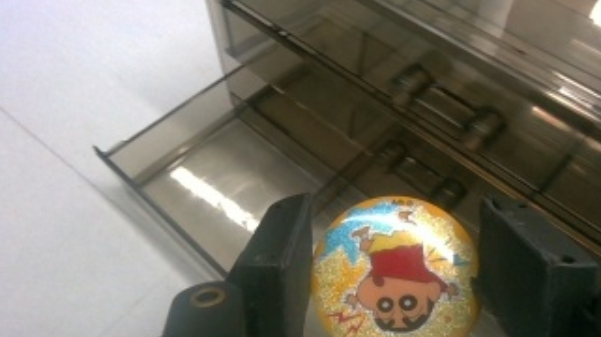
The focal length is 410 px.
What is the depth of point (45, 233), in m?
0.179
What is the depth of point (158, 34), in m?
0.253
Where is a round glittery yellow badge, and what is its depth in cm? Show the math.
Pixel: (395, 255)
Endpoints: (313, 282), (470, 282)
Span in pixels = 470 - 313 = 157 px
Actual span ≈ 3.3 cm
Distance = focal length · actual span / span in pixels = 410 · 3.3 / 157 = 8.6 cm
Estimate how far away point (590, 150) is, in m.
0.107
